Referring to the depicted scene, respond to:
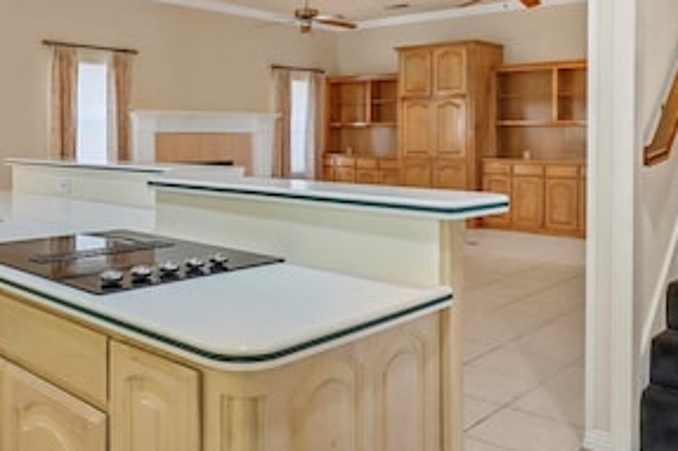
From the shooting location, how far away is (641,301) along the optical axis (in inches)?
115

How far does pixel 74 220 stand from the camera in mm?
2744

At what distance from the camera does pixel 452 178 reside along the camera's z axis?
27.8 feet

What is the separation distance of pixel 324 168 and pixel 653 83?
24.4 ft

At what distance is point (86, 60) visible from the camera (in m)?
7.04

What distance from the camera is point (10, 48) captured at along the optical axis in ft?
20.8

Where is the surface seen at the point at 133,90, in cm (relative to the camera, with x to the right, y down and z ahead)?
(-240, -156, 761)

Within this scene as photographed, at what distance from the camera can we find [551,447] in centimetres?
300

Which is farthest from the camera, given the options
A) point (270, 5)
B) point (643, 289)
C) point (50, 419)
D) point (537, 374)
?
point (270, 5)

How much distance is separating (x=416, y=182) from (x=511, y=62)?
192 cm

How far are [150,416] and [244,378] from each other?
0.25 metres

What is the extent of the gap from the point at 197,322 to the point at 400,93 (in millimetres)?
7852

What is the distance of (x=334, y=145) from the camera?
34.5ft

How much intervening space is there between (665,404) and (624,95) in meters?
1.18

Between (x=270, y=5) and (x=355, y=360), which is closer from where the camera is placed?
(x=355, y=360)

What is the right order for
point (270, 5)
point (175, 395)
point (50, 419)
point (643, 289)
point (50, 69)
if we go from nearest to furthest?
point (175, 395)
point (50, 419)
point (643, 289)
point (50, 69)
point (270, 5)

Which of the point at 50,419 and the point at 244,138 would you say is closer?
the point at 50,419

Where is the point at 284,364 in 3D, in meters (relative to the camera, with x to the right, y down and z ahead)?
(-0.10, 0.24, 1.27)

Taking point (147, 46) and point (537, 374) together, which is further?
point (147, 46)

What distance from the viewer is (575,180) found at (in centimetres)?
762

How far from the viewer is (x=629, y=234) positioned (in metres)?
2.76

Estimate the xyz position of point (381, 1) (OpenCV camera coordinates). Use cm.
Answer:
(52, -283, 843)

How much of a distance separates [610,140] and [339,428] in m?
1.82
